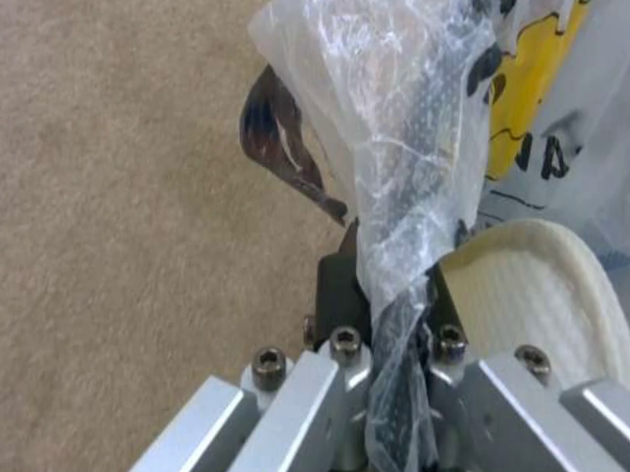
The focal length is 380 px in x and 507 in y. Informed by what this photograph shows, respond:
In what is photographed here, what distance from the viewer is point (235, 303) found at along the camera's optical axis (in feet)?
1.256

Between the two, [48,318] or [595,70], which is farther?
[48,318]

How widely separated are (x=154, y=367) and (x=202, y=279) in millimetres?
74

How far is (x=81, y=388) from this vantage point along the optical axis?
0.341 metres

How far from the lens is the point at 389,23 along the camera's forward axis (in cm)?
10.1

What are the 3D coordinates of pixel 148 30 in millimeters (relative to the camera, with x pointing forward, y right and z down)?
(449, -189, -176)

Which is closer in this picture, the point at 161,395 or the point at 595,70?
the point at 595,70

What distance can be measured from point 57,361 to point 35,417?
3.7 centimetres

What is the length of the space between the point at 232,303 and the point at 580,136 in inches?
12.12

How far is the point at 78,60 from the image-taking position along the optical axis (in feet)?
1.395

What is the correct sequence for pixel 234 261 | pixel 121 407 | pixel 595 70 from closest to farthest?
pixel 595 70, pixel 121 407, pixel 234 261

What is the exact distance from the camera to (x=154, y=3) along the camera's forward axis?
0.460 m

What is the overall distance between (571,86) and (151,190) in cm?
36.9

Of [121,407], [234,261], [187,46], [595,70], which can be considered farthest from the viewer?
[187,46]

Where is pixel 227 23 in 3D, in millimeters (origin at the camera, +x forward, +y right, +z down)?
(470, -104, -191)

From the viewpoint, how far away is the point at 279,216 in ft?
1.362

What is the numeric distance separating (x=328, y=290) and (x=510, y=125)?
0.094 meters

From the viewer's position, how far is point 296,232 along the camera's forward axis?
0.413m

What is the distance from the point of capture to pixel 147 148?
411mm

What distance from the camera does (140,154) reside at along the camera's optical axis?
1.340ft

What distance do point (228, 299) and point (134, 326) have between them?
3.40 inches

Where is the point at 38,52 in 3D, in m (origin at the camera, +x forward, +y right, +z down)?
(0.420, -0.290, -0.145)

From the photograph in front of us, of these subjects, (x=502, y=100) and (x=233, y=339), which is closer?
(x=502, y=100)
